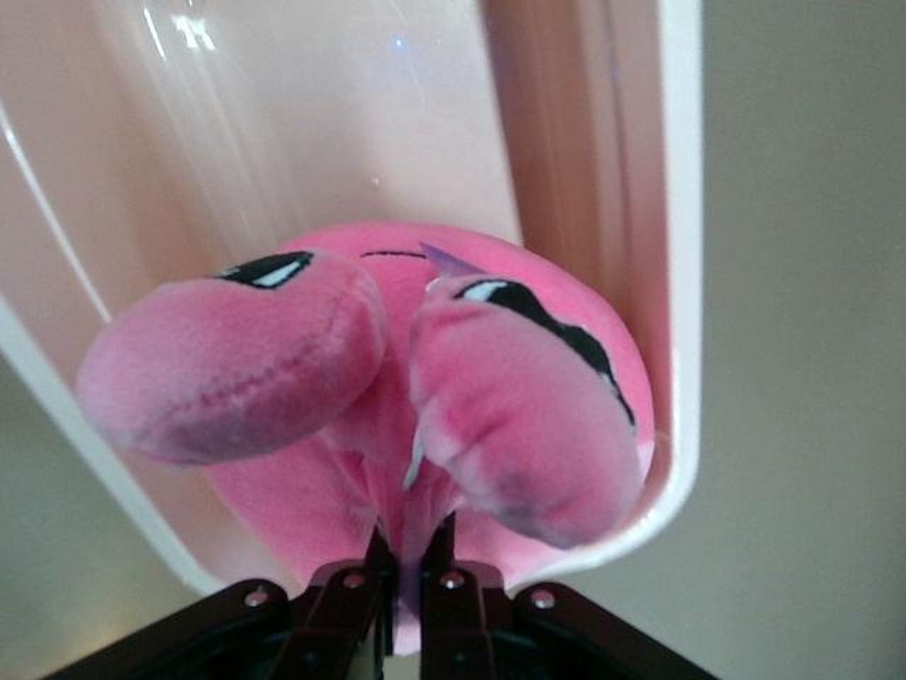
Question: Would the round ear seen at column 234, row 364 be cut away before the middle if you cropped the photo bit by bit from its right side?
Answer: No.

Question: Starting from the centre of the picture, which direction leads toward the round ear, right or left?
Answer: Left.

